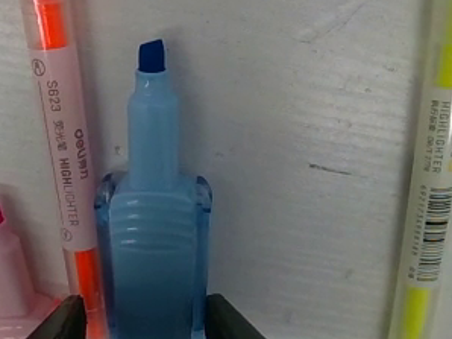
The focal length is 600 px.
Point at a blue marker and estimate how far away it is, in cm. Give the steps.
Position in the image: (152, 228)
Edge pixels: (100, 242), (208, 242)
Span in pixels = 208 - 100 = 108 px
True span ≈ 2.4 cm
Distance from the camera = focal length · true span / span in pixels = 600 · 2.4 / 108 = 13.3 cm
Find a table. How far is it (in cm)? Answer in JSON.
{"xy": [291, 3], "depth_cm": 11.8}
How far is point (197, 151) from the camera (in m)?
0.136
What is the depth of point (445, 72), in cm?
11.4
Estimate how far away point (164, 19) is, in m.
0.122
